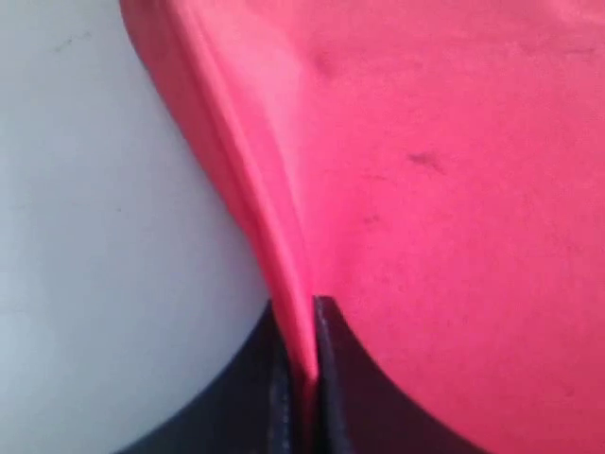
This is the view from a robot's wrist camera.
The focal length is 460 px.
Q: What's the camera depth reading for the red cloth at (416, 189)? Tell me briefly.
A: It's about 5.7 inches away.
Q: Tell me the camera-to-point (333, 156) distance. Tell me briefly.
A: 5.8 inches from the camera.
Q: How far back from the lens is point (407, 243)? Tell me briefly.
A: About 5.5 inches.
